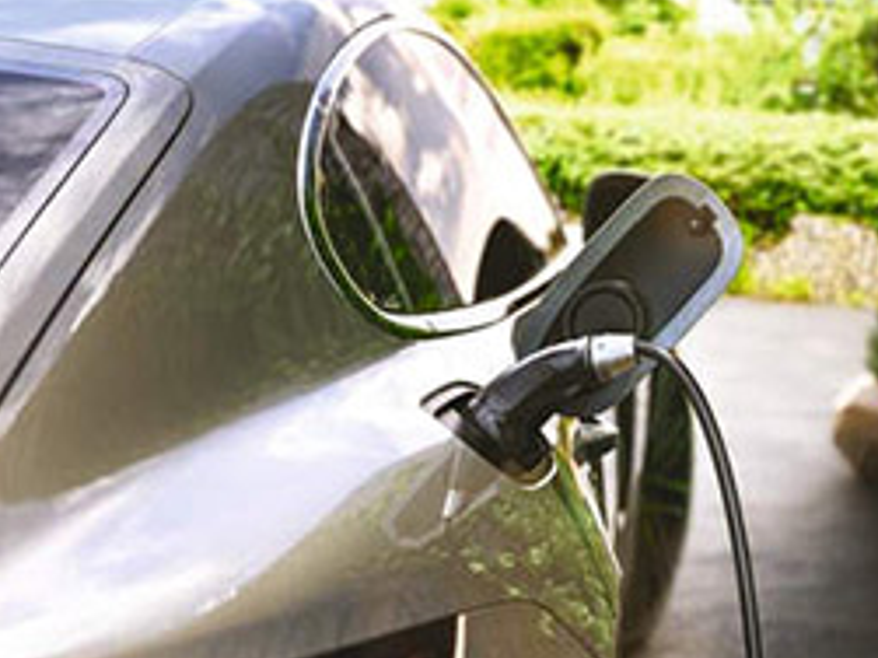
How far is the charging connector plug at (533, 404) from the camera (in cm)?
198.0
